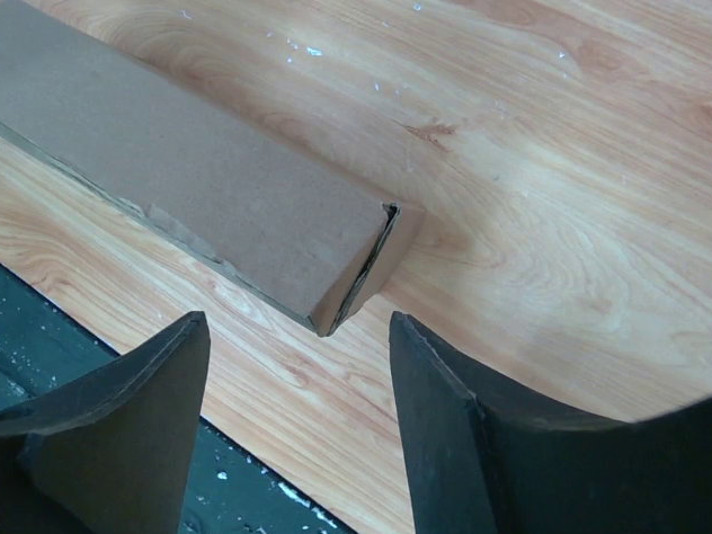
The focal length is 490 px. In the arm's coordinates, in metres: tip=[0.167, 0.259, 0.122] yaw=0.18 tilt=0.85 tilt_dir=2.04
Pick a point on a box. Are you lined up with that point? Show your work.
Box: at (261, 208)
Spot straight below the gripper: (355, 287)
Error right in the picture ≈ -0.004 m
Error up in the picture ≈ 0.036 m
Picture right, in the arm's axes = (cos(yaw), sin(yaw)) = (cos(0.18), sin(0.18)) = (0.984, 0.179)
Picture up, in the arm's axes = (-sin(yaw), cos(yaw)) = (-0.179, 0.984)
Move = error right × picture right + error up × picture up = -0.004 × (0.984, 0.179) + 0.036 × (-0.179, 0.984) = (-0.010, 0.035) m
New position = tip + move = (0.167, 0.259) + (-0.010, 0.035) = (0.157, 0.294) m
Distance to move = √((-0.010)² + 0.035²) = 0.036 m
Lined up (within 0.02 m)? 0.036 ≥ 0.02, so no
